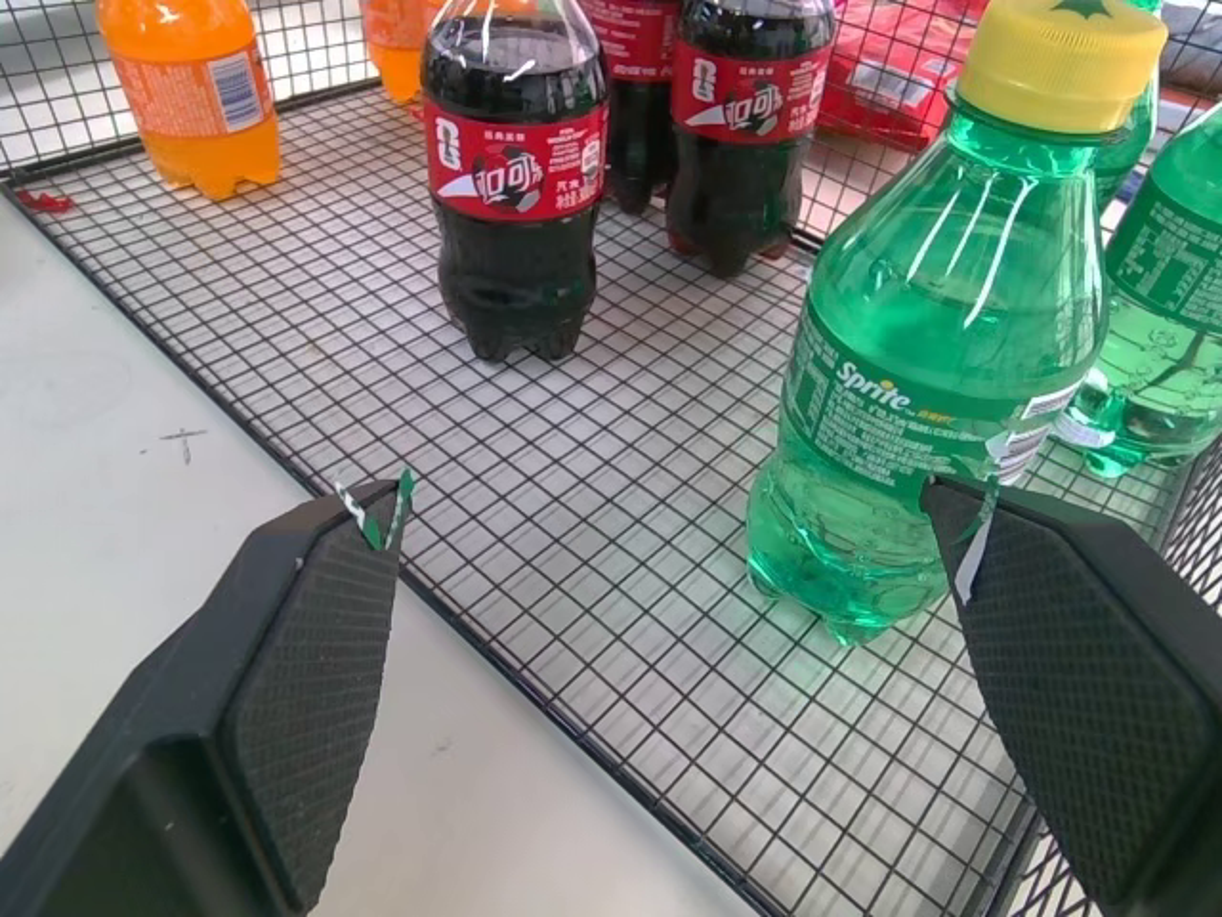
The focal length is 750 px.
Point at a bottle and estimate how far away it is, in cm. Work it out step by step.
Location: (951, 323)
Edge pixels: (839, 229), (1079, 381)
Size in pixels = √((1079 − 839)² + (381 − 229)²) = 284 px
Physical size ≈ 5.8 cm
Depth = focal length × physical size / size in pixels = 750 × 5.8 / 284 = 15.3 cm
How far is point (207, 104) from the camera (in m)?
0.333
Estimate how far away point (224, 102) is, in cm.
33.7
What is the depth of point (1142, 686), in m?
0.063
